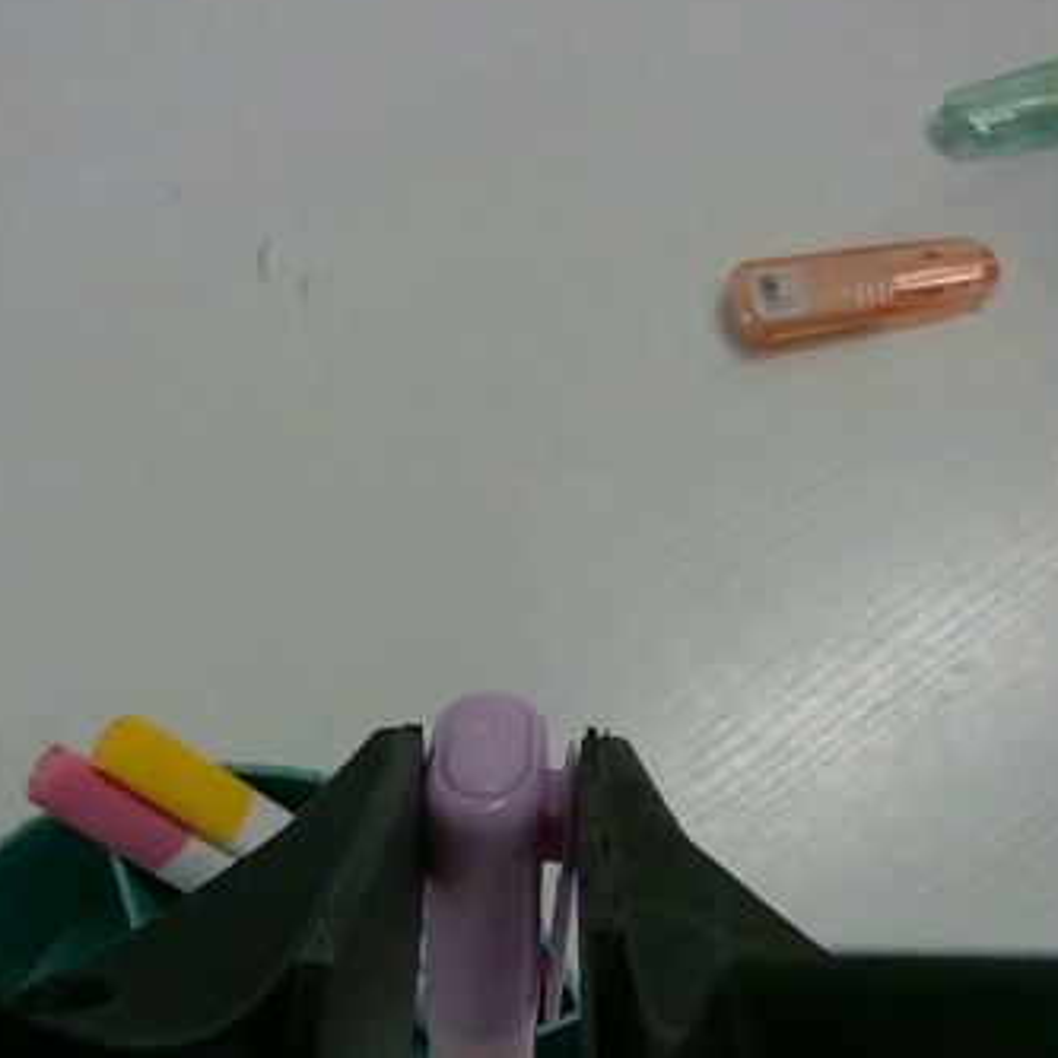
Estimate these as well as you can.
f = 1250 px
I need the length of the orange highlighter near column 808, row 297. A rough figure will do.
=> Estimated 0.09 metres.
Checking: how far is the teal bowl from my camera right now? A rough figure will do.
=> It's roughly 0.25 metres from the lens.
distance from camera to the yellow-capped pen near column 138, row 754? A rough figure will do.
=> 0.23 metres, roughly.
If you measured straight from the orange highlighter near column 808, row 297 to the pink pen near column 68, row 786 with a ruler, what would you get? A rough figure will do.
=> Straight line: 0.26 metres.
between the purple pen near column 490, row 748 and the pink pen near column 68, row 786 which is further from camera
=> My answer is the pink pen.
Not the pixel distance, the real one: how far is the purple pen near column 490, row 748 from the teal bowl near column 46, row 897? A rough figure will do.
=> Best guess: 0.15 metres.
